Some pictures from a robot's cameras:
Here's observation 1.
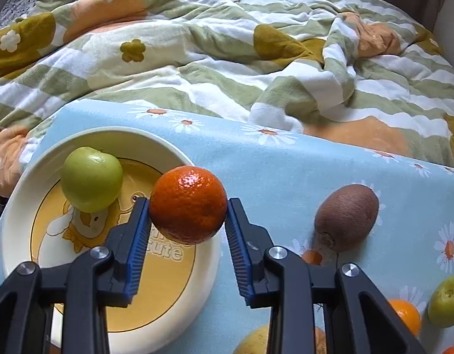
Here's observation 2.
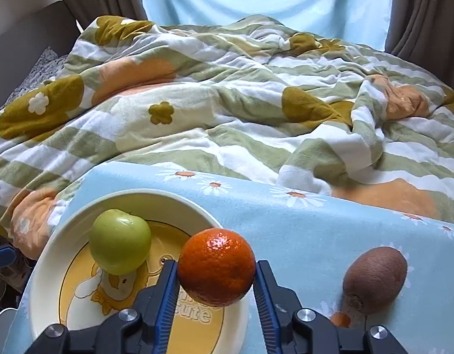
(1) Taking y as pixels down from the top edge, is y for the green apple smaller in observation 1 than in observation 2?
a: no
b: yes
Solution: b
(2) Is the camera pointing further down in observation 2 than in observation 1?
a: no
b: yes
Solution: a
